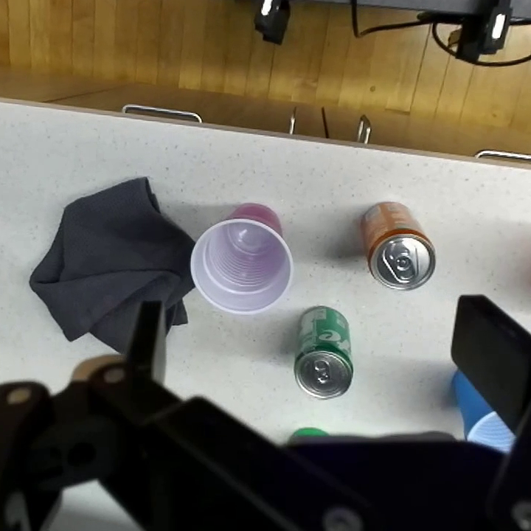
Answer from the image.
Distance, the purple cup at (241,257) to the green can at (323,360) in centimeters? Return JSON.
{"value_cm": 12.6}

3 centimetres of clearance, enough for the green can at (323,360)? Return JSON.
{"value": false}

